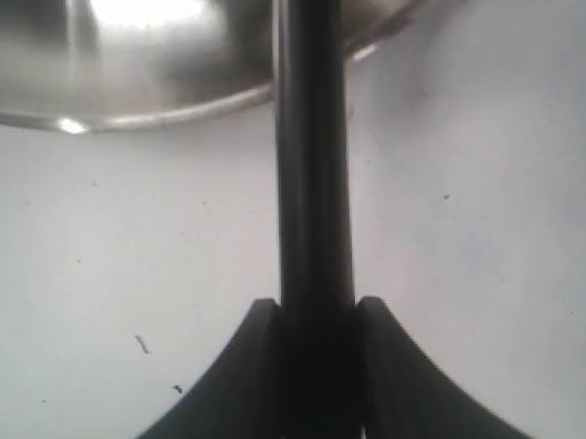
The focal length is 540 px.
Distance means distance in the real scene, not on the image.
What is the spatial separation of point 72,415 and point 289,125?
5.97 inches

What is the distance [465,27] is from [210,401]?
0.109 meters

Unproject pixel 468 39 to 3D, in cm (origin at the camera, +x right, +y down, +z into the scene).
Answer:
(4.5, -4.6, 13.6)

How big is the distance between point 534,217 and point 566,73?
0.040 metres

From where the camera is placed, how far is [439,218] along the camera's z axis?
155 mm

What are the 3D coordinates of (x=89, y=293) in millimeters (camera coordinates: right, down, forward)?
(-67, 24, 182)

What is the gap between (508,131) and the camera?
0.469 feet

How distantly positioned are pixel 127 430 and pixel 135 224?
8.1cm

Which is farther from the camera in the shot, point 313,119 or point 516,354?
point 516,354

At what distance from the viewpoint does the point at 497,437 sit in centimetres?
6.7

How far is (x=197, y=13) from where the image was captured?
0.140 m

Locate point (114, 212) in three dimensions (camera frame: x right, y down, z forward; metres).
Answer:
(-0.055, -0.002, 0.170)

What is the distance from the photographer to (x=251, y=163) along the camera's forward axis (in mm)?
157

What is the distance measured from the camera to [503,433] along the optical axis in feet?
0.223

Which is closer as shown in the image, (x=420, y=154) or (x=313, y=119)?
(x=313, y=119)

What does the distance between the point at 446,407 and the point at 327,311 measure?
0.035m

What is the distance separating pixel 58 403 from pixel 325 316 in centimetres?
14.0

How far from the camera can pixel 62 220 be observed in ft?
0.568

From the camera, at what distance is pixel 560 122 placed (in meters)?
0.140

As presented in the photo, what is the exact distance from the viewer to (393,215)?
15.6cm
